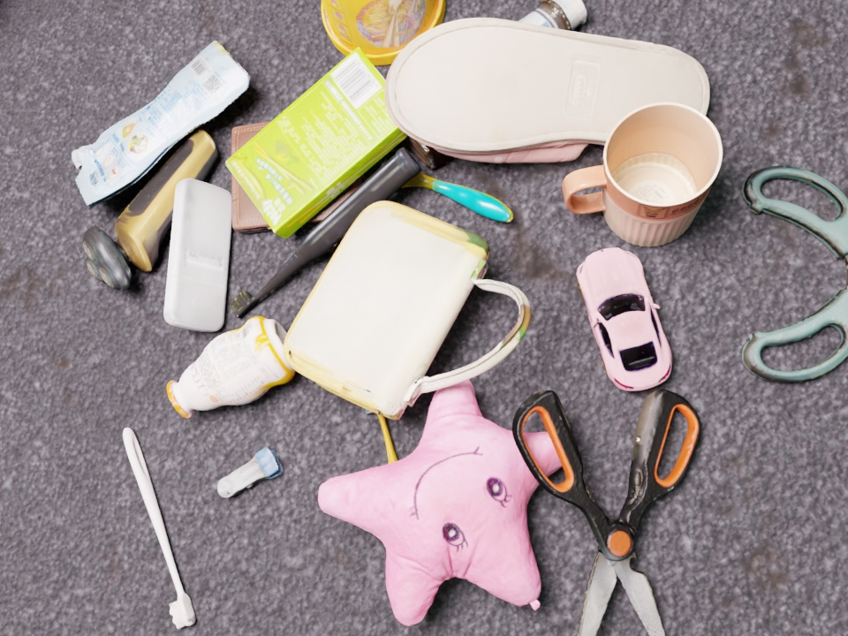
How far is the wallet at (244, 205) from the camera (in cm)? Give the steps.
Edge pixels: (231, 180), (359, 180)
Real size ≈ 11.7 cm
Apparent size = 359 - 231 = 128 px
Focal length ≈ 810 px
Depth = focal length × real size / apparent size = 810 × 11.7 / 128 = 74.0 cm
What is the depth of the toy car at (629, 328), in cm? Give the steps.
Edge pixels: (602, 249), (649, 389)
Real size ≈ 12.0 cm
Apparent size = √((649 - 602)² + (389 - 249)²) = 148 px
Depth = focal length × real size / apparent size = 810 × 12.0 / 148 = 65.7 cm
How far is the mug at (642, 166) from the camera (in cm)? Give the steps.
Edge pixels: (687, 106), (618, 236)
Real size ≈ 11.7 cm
Apparent size = √((687 - 618)² + (236 - 106)²) = 147 px
Depth = focal length × real size / apparent size = 810 × 11.7 / 147 = 64.5 cm
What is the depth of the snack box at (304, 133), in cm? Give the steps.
Edge pixels: (249, 197), (384, 82)
Real size ≈ 15.5 cm
Apparent size = √((384 - 249)² + (197 - 82)²) = 177 px
Depth = focal length × real size / apparent size = 810 × 15.5 / 177 = 70.9 cm
